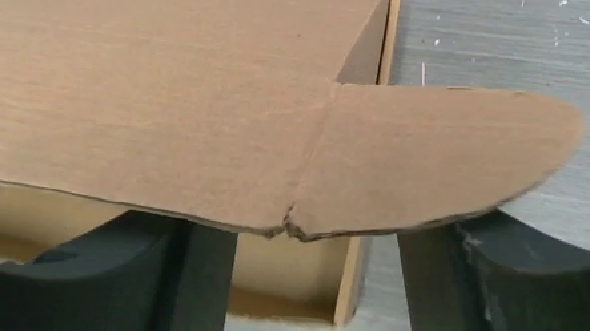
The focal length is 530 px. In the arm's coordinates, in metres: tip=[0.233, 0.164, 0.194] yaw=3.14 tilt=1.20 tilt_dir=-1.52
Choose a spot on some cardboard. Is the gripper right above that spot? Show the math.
Cardboard: at (255, 142)
Going straight down, the gripper lands at: (359, 212)
Offset right in the picture ≈ -0.005 m
Offset up in the picture ≈ -0.006 m, after correcting for the viewing angle (in raw pixels, the point is above the landing spot)
Picture right, in the arm's axes = (cos(yaw), sin(yaw)) = (cos(3.14), sin(3.14)) = (-1.000, 0.002)
Picture up, in the arm's axes = (-sin(yaw), cos(yaw)) = (-0.002, -1.000)
Move = offset right × picture right + offset up × picture up = -0.005 × (-1.000, 0.002) + (-0.006) × (-0.002, -1.000) = (0.005, 0.006) m
Goal = tip + move = (0.233, 0.164) + (0.005, 0.006) = (0.238, 0.170) m
Length of the move = √(0.005² + 0.006²) = 0.008 m
Lined up (within 0.02 m)? 0.008 < 0.02, so yes
